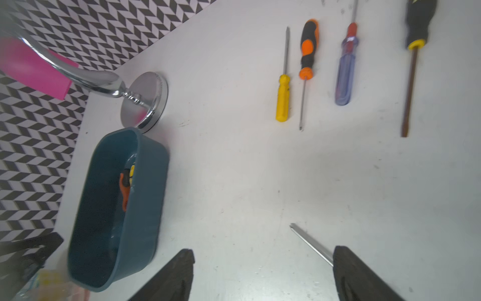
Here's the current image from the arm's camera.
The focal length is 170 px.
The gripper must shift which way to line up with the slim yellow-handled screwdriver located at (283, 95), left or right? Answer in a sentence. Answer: I'd say right.
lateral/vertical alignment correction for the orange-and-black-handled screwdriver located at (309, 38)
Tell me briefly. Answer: Roughly 0.07 meters right and 0.12 meters up.
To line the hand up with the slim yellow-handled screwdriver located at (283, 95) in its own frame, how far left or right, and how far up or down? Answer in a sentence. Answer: It's 0.04 meters right and 0.05 meters up in the gripper's frame.
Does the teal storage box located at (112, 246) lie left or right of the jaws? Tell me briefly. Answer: Left, judging by the image.
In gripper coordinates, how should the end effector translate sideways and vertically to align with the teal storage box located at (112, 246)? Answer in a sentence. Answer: To line the gripper up with the teal storage box located at (112, 246) in its own frame, it should move 0.29 meters left and 0.21 meters down.
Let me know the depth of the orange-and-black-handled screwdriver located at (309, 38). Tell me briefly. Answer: Estimated at 0.23 meters.
